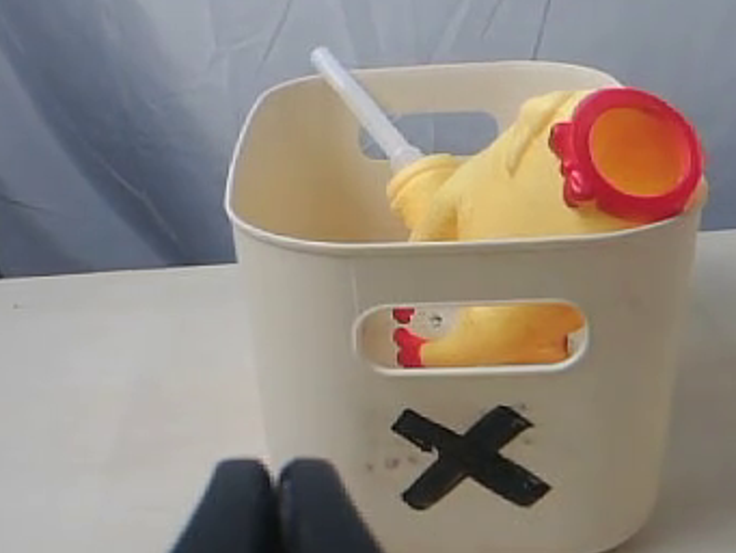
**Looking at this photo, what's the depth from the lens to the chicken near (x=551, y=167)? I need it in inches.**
About 16.5 in from the camera.

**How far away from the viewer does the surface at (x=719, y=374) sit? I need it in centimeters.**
That's 57.6 cm.

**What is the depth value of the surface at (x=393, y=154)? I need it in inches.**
Depth: 20.6 in.

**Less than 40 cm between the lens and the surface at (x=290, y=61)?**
no

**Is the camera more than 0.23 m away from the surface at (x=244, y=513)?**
no

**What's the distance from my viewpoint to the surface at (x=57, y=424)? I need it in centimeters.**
Its depth is about 55.2 cm.

